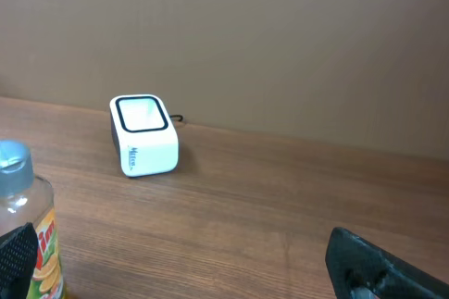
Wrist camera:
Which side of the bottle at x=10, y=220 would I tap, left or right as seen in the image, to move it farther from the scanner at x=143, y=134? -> right
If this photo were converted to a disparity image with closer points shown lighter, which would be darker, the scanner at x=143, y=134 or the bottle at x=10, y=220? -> the scanner
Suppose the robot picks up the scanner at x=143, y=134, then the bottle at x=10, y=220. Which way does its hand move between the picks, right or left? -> left
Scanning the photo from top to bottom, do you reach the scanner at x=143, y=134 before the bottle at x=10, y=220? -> yes
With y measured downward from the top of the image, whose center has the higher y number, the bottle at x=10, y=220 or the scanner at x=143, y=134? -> the bottle
